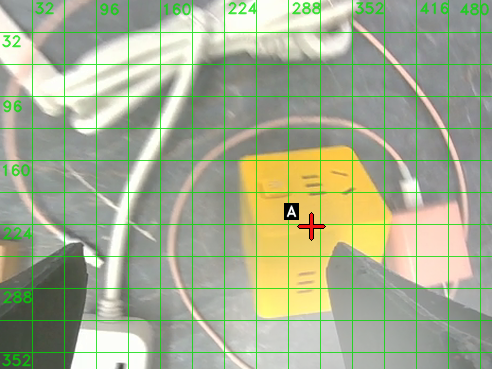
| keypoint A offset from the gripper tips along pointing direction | 3.3 cm. |
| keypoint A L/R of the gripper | Right. |
